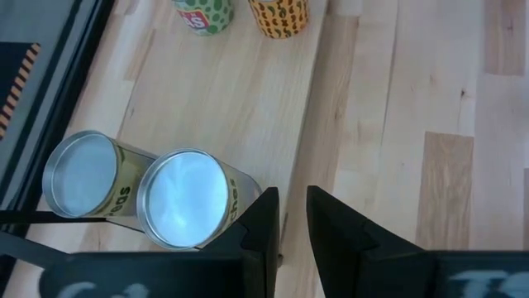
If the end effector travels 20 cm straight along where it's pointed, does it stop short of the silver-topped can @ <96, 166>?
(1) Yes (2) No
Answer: 2
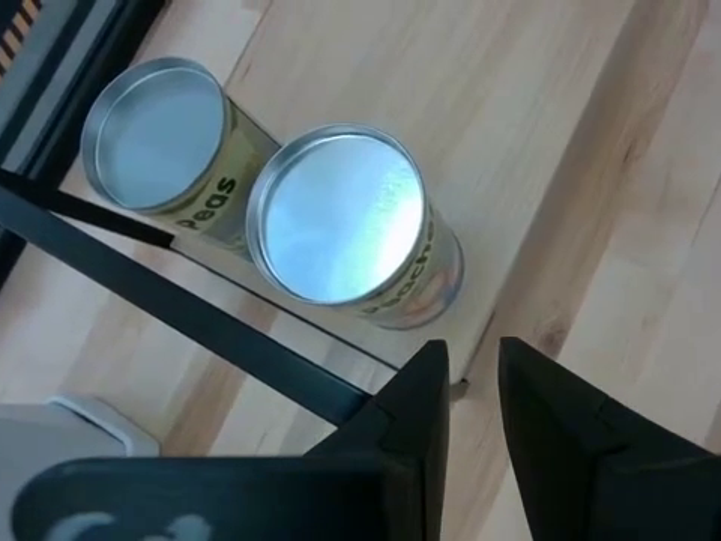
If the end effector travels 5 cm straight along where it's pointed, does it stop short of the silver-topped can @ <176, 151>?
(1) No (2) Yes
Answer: 2
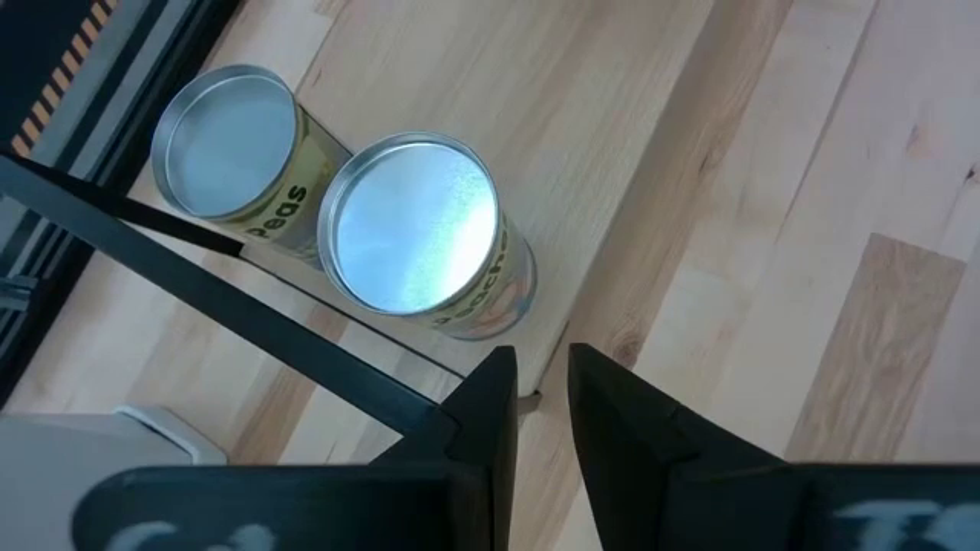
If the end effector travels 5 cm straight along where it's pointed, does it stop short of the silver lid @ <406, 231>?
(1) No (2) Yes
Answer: 2
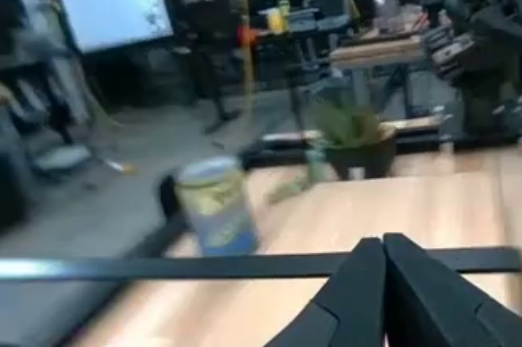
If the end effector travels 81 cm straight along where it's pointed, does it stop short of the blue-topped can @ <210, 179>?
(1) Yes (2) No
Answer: 2
